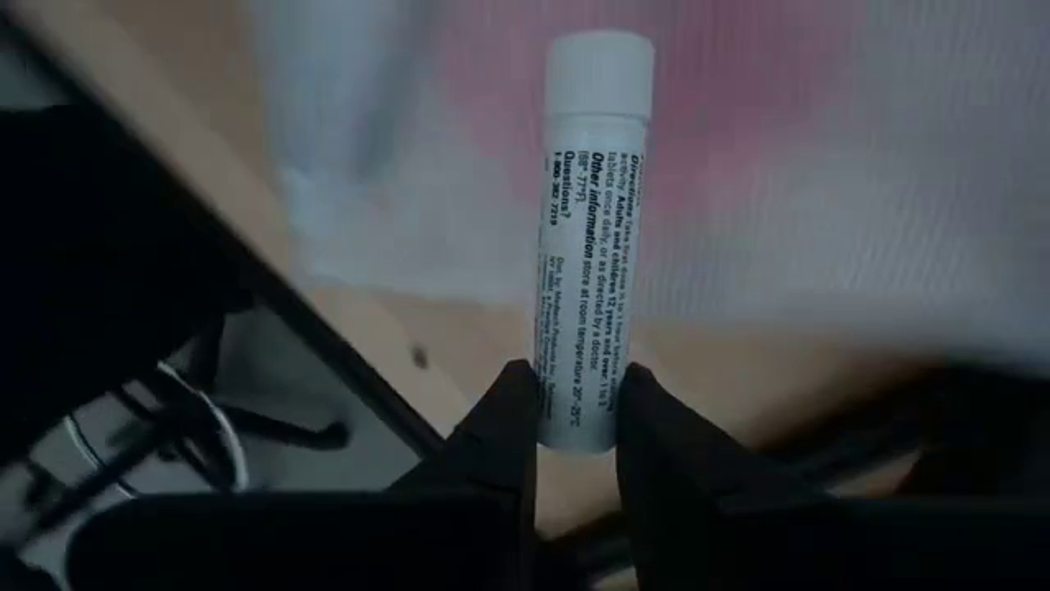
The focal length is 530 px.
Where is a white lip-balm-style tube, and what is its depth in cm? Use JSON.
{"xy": [593, 214], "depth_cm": 9.0}
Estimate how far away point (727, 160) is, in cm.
19.3
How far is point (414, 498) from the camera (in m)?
0.036
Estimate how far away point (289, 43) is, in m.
0.210
